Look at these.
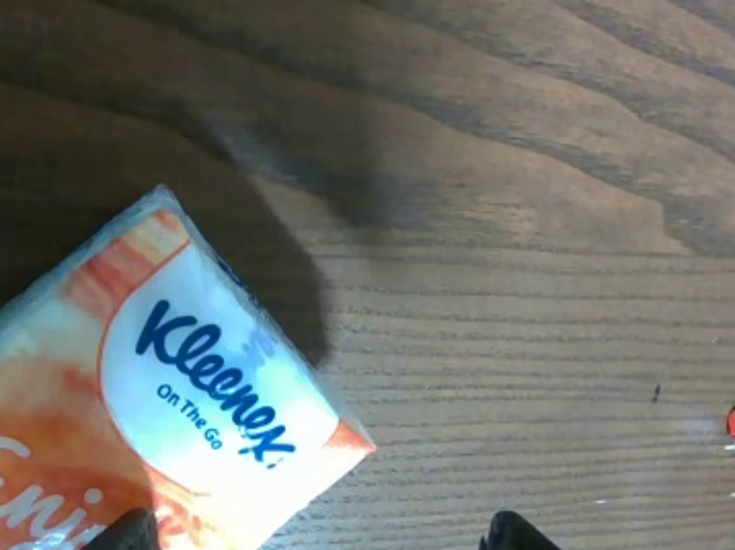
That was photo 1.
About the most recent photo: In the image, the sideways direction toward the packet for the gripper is left.
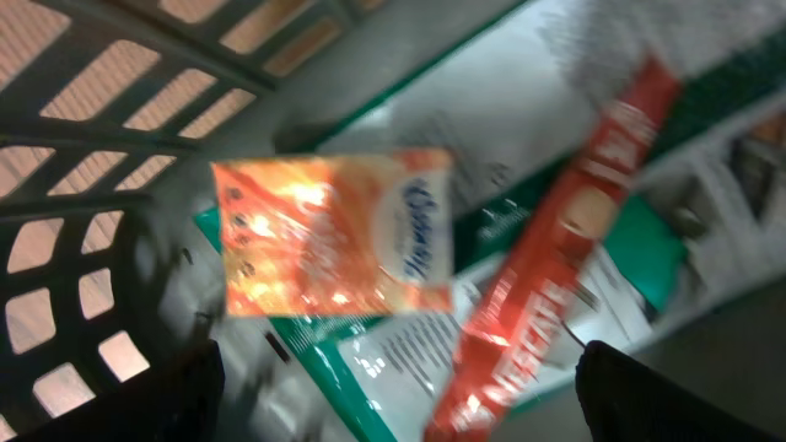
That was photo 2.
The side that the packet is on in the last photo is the right.
